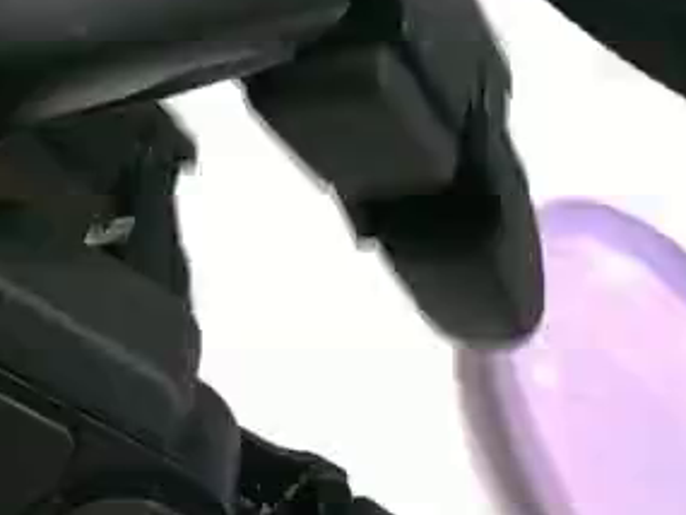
Depth-wise, how much farther is point column 559, row 277 than point column 513, row 434?
Answer: approx. 8.1 centimetres
Depth-wise, how much farther is point column 684, row 309 than point column 489, row 424?
Answer: approx. 11.5 centimetres
Work out how far point column 497, row 508 is from the camera's viewpoint.
Answer: approx. 26.8 centimetres
Measure the straight-line distance from point column 200, row 186 to point column 215, row 174.
Answer: approx. 0.9 centimetres
How far away from the viewer does point column 215, row 174 sit?
Answer: approx. 28.2 centimetres
What's the camera depth reading for point column 200, row 186?
Answer: approx. 27.5 centimetres
Please compute the straight-line distance between point column 513, row 434 and point column 497, row 508.
Answer: approx. 2.4 centimetres
What's the 3D distance point column 489, row 424 to point column 559, row 277?
Answer: approx. 9.3 centimetres
